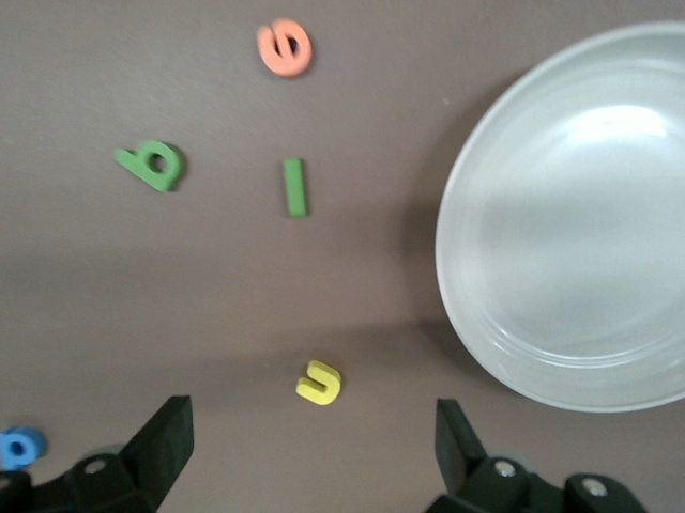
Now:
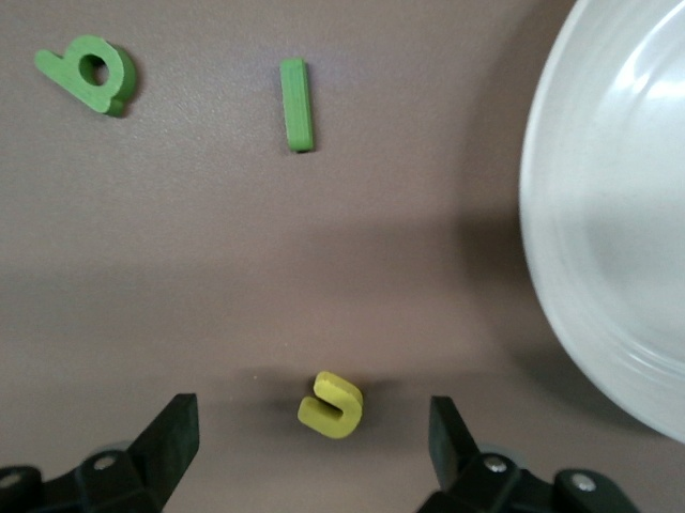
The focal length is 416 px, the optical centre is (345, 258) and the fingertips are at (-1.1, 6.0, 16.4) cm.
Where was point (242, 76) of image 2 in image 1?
[258, 169]
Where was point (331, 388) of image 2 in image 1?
[319, 372]
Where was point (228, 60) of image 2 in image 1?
[248, 158]
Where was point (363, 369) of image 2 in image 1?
[337, 348]
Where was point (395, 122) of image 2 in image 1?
[362, 198]
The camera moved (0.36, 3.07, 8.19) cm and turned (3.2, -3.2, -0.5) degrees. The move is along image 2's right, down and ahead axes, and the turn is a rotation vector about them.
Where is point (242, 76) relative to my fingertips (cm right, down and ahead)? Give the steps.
Match in image 1: (258, 169)
Lens distortion: small
With the camera's turn undone = (258, 169) rotated by (-3.2, 3.2, 0.5) degrees = (283, 193)
Parallax in y = 193 - 76 = 117 px
Pixels from centre = 193 - 258 = -65 px
Depth = (focal length * move down - pixels from centre * move ahead) / parallax = (416 * 3.07 - (-65) * 8.19) / 117 = (1277.12 - (-532.35)) / 117 = 1809.47 / 117 = 15.5 cm
Right of the camera = (x - centre x) * depth / focal length = (242 - 345) * 15.5 / 416 = -3.8 cm
Down from the camera = (y - centre y) * depth / focal length = (76 - 258) * 15.5 / 416 = -6.8 cm
From the fingertips = (right, down, depth) - fingertips = (-3.8, -6.8, 15.5) - (-1.1, 6.0, 16.4) = (-2.7, -12.8, -0.9) cm
Between the fingers? no
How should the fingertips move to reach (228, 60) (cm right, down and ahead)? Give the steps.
Match in image 1: (248, 158)
Lens distortion: small
With the camera's turn undone = (248, 158) rotated by (-3.2, 3.2, 0.5) degrees = (274, 183)
Parallax in y = 183 - 60 = 123 px
Pixels from centre = 183 - 258 = -75 px
Depth = (focal length * move down - pixels from centre * move ahead) / parallax = (416 * 3.07 - (-75) * 8.19) / 123 = (1277.12 - (-614.25)) / 123 = 1891.37 / 123 = 15.4 cm
Right of the camera = (x - centre x) * depth / focal length = (228 - 345) * 15.4 / 416 = -4.3 cm
Down from the camera = (y - centre y) * depth / focal length = (60 - 258) * 15.4 / 416 = -7.3 cm
From the fingertips = (right, down, depth) - fingertips = (-4.3, -7.3, 15.4) - (-1.1, 6.0, 16.4) = (-3.2, -13.3, -1.0) cm
Between the fingers? no
